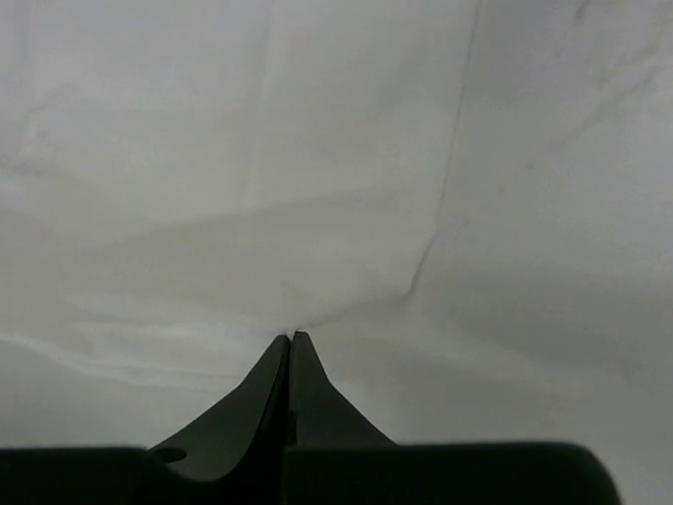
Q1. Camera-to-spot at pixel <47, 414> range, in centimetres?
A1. 34 cm.

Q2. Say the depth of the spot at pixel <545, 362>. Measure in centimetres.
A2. 19 cm.

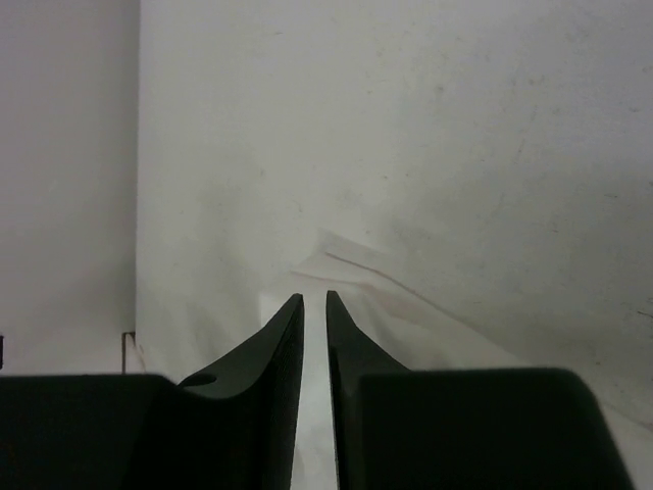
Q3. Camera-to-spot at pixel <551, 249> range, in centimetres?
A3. 12 cm.

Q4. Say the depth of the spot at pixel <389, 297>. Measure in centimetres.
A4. 18 cm.

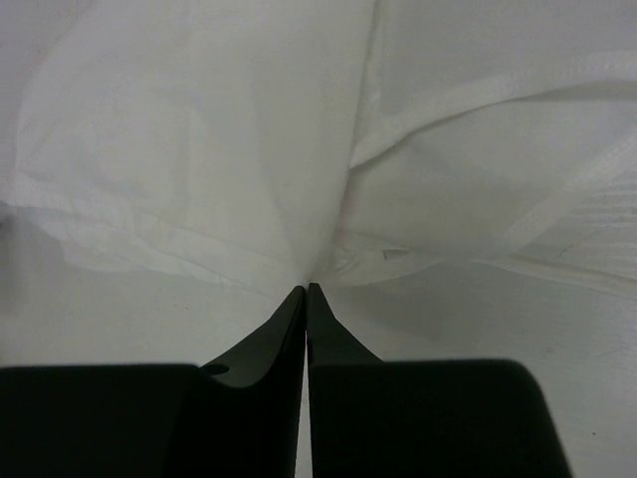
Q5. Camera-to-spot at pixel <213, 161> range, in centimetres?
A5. 20 cm.

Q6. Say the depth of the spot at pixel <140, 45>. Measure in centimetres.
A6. 21 cm.

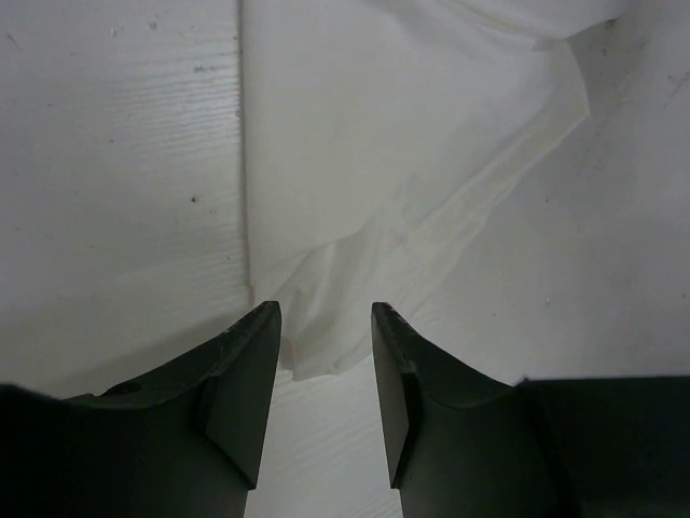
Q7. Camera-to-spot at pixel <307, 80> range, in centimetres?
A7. 18 cm.

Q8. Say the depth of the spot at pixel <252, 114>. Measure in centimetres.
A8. 17 cm.

